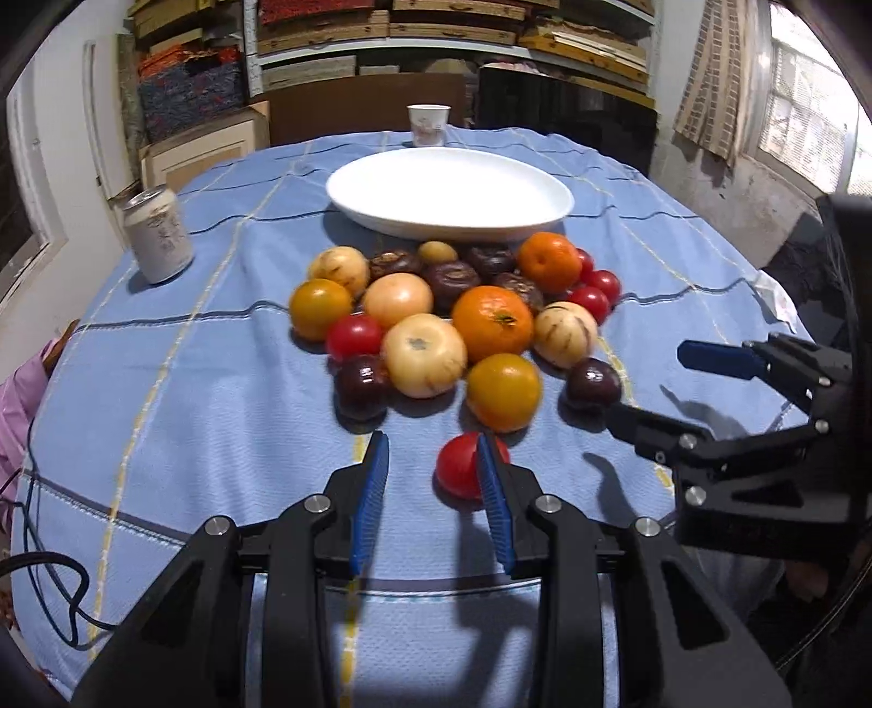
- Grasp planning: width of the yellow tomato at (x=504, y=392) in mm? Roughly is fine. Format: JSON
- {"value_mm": 36}
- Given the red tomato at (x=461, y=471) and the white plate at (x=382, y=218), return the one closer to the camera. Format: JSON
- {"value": "red tomato"}
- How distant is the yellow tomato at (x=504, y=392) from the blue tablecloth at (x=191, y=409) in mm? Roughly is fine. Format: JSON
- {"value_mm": 178}
